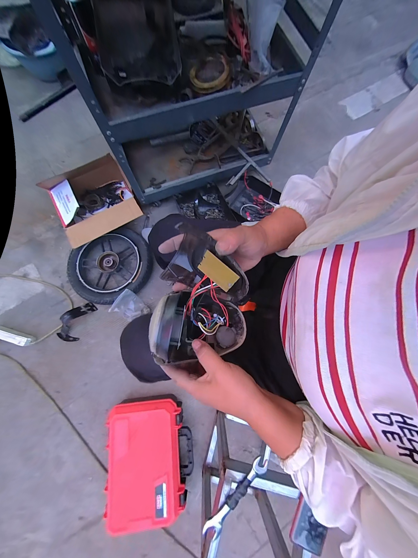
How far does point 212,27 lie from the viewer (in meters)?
0.620

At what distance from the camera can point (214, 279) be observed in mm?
277

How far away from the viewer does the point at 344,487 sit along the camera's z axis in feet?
0.665

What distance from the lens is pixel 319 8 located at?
1504 millimetres

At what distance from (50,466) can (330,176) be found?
49.38 inches

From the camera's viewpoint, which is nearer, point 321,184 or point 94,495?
point 321,184

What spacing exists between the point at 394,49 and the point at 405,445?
249.5 cm

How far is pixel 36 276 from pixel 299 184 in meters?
1.108

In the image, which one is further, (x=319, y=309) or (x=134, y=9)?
(x=134, y=9)

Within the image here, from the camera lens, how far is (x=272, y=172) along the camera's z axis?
1003mm

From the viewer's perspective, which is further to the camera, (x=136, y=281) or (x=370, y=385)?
(x=136, y=281)

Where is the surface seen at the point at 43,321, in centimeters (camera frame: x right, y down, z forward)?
(-72.4, 18.6, 81.7)

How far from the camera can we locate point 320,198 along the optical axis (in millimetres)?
282

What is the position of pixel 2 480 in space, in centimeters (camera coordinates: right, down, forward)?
(-76.4, 74.3, 68.9)

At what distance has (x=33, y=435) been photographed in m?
0.722

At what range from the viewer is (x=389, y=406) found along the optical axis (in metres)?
0.141

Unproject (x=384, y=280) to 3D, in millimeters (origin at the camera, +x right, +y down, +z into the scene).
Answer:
(157, 2, 167)

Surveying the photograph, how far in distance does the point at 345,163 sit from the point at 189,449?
3.021ft

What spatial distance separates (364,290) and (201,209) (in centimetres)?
82.4

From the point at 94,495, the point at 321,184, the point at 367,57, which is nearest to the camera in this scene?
the point at 321,184

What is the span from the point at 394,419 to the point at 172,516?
85.6 cm

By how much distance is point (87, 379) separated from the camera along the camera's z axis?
77.4 cm

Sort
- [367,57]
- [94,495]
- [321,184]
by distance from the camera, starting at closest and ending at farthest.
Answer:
[321,184]
[94,495]
[367,57]
